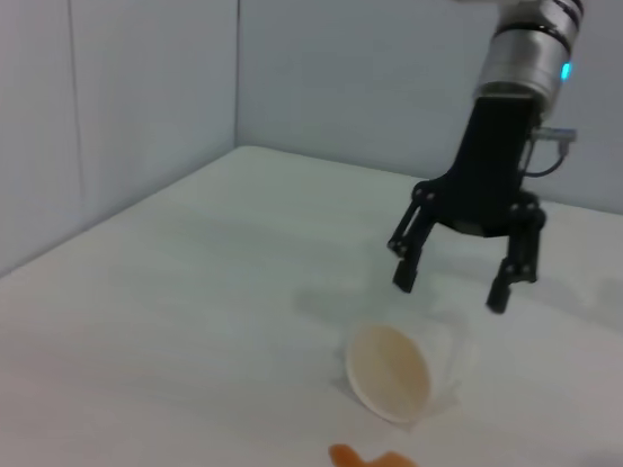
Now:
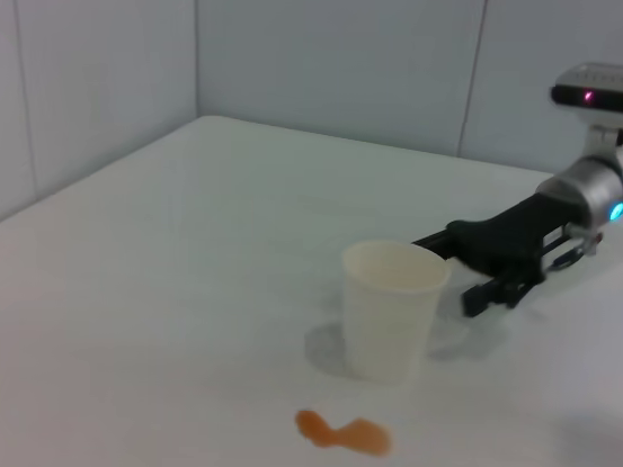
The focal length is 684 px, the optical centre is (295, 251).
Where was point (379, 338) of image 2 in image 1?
[410, 374]
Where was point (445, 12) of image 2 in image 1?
[478, 52]
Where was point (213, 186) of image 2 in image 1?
[250, 217]
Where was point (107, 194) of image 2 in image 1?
[150, 224]
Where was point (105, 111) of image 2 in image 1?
[149, 145]
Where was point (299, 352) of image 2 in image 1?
[332, 385]
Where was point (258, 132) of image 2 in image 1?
[293, 163]
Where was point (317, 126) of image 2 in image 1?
[350, 159]
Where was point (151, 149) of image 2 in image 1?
[191, 179]
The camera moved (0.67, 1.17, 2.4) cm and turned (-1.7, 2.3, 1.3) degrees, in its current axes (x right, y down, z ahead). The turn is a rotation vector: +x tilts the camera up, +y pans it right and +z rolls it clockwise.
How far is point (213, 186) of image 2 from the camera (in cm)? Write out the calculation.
In image 1: (250, 217)
Lens distortion: small
With the camera's turn undone = (250, 217) rotated by (1.7, -2.3, -1.3) degrees = (221, 198)
Parallax in y = 198 - 186 = 12 px
Pixels from centre = 198 - 251 = -53 px
Depth = (focal length * move down - pixels from centre * move ahead) / parallax = (684 * 1.17 - (-53) * 2.4) / 12 = (800.28 - (-127.2)) / 12 = 927.48 / 12 = 77.3 cm
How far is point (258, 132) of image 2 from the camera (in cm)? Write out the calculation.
In image 1: (293, 163)
Lens distortion: small
With the camera's turn undone = (293, 163) rotated by (1.7, -2.3, -1.3) degrees = (263, 143)
Parallax in y = 143 - 132 = 11 px
Pixels from centre = 143 - 251 = -108 px
Depth = (focal length * move down - pixels from centre * move ahead) / parallax = (684 * 1.17 - (-108) * 2.4) / 11 = (800.28 - (-259.2)) / 11 = 1059.48 / 11 = 96.3 cm
